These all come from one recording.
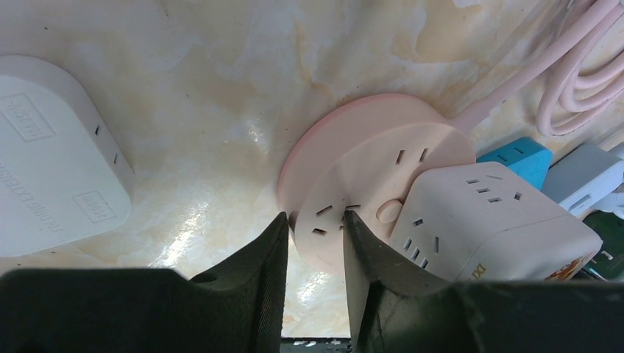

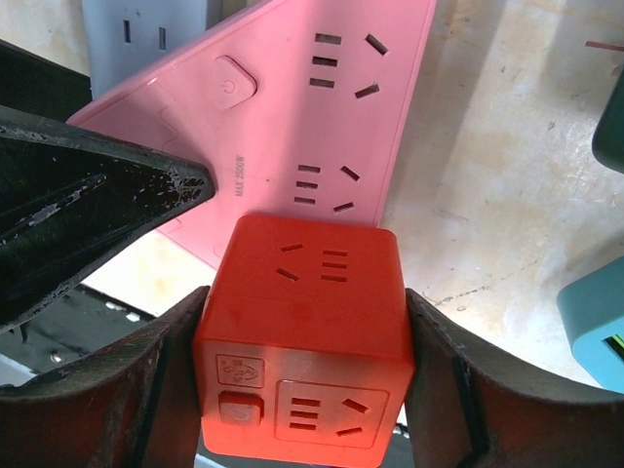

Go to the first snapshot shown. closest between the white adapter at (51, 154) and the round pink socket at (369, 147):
the white adapter
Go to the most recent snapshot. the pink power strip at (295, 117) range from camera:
0.135 m
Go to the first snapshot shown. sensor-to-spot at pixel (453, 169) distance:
0.146 m
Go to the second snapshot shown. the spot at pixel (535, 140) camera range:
0.153 m
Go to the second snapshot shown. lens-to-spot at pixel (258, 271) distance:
0.128 m
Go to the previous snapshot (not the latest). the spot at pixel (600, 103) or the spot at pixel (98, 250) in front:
the spot at pixel (98, 250)
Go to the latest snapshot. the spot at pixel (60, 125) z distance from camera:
0.115 m
